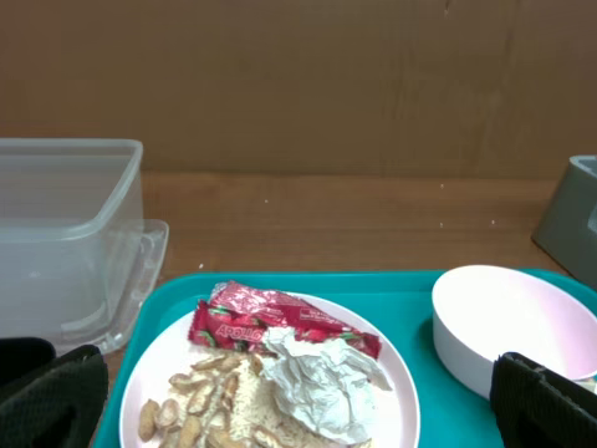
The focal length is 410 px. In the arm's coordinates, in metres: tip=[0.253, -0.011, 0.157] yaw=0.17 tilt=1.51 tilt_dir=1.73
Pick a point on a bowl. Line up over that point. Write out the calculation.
Bowl: pixel (505, 312)
Spot straight below the gripper: below the image
Offset right in the image ≈ 0.184 m
Offset up in the image ≈ 0.194 m
Image right, in the arm's axes = (cos(yaw), sin(yaw)) = (cos(0.17), sin(0.17)) = (0.986, 0.169)
Image up, in the arm's axes = (-sin(yaw), cos(yaw)) = (-0.169, 0.986)
Move = offset right × image right + offset up × image up = 0.184 × (0.986, 0.169) + 0.194 × (-0.169, 0.986) = (0.149, 0.222) m
New position = tip + move = (0.253, -0.011) + (0.149, 0.222) = (0.402, 0.211) m
Distance to move = √(0.149² + 0.222²) = 0.267 m
Lined up before moving (within 0.02 m)? 0.267 ≥ 0.02, so no
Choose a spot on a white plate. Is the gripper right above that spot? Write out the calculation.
White plate: pixel (171, 354)
Spot straight below the gripper: below the image
Offset right in the image ≈ -0.083 m
Offset up in the image ≈ 0.143 m
Image right, in the arm's axes = (cos(yaw), sin(yaw)) = (cos(0.17), sin(0.17)) = (0.986, 0.169)
Image up, in the arm's axes = (-sin(yaw), cos(yaw)) = (-0.169, 0.986)
Move = offset right × image right + offset up × image up = -0.083 × (0.986, 0.169) + 0.143 × (-0.169, 0.986) = (-0.106, 0.127) m
New position = tip + move = (0.253, -0.011) + (-0.106, 0.127) = (0.147, 0.116) m
Distance to move = √((-0.106)² + 0.127²) = 0.165 m
Lined up (within 0.02 m)? 0.165 ≥ 0.02, so no
